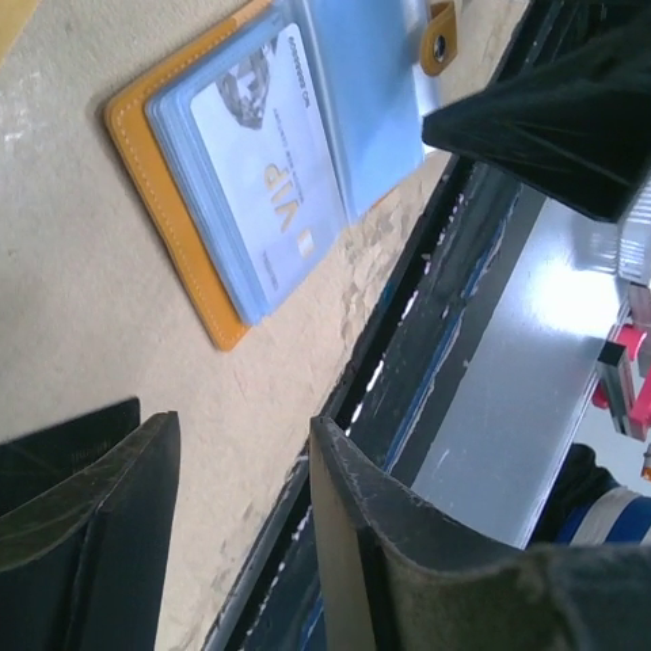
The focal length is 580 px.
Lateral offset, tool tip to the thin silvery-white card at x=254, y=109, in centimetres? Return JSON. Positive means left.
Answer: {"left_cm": -0.2}
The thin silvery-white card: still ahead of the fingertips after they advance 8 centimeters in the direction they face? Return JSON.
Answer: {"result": true}
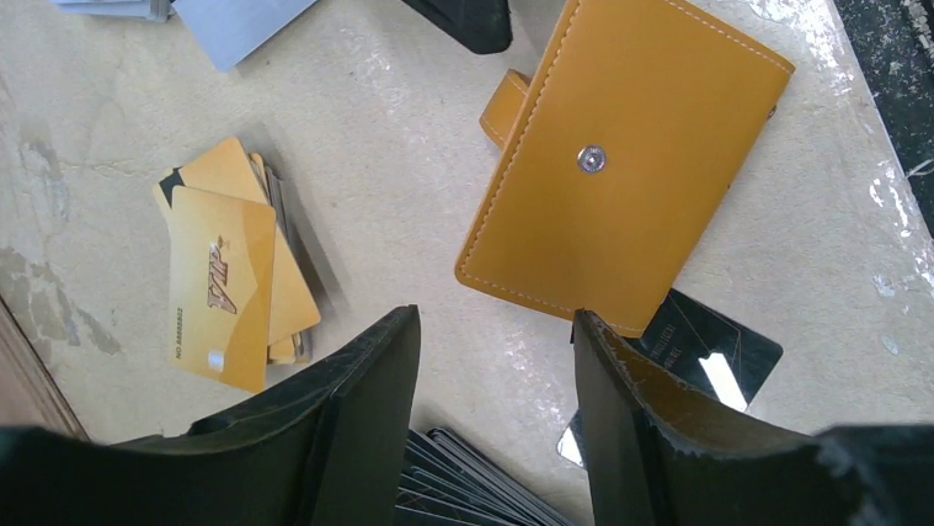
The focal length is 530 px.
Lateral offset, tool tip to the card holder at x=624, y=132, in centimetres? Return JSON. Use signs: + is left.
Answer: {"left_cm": -4.0}
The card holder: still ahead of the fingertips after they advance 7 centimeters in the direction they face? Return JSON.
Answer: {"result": false}
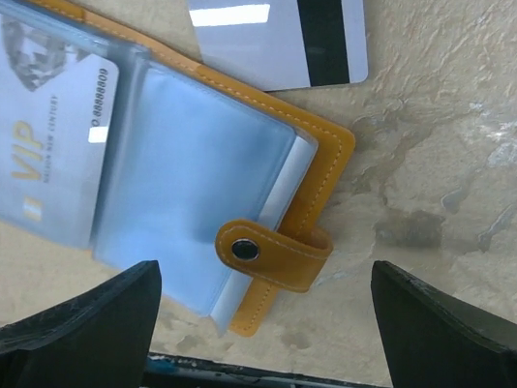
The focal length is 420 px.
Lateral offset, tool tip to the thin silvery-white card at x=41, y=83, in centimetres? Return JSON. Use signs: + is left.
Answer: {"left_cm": 7.8}
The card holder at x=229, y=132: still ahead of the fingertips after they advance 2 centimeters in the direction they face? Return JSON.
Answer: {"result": true}
